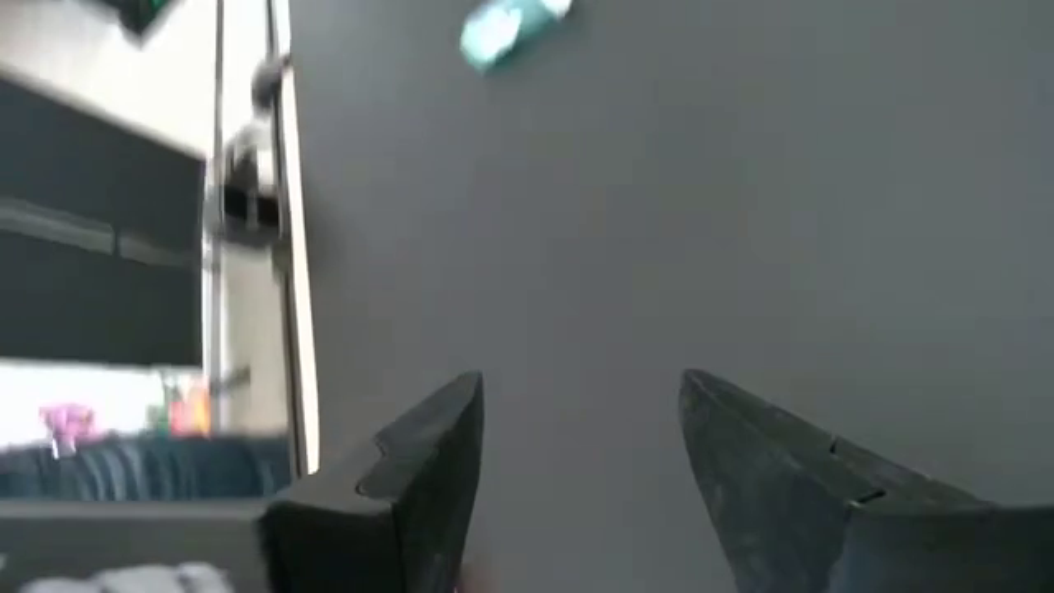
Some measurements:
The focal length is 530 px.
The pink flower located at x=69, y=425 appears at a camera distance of 63.0 inches.
